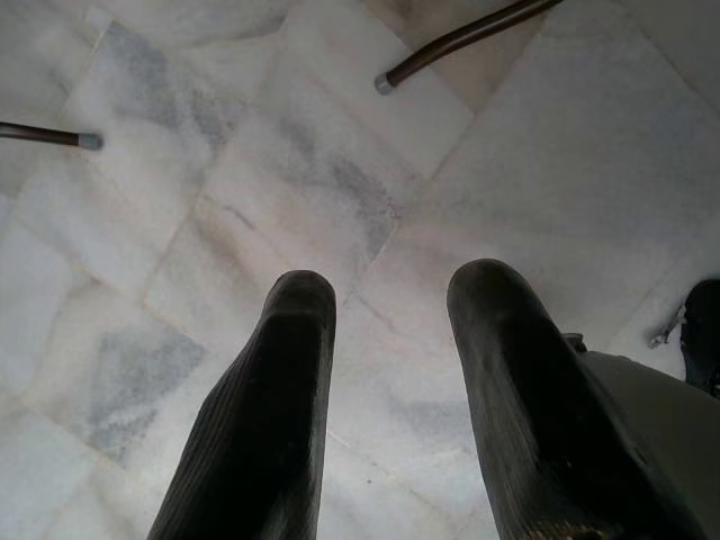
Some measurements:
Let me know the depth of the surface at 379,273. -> about 647 mm
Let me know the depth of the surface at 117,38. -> about 700 mm
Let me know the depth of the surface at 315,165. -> about 654 mm
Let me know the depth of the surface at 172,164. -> about 692 mm
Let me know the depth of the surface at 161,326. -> about 710 mm
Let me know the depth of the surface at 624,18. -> about 584 mm
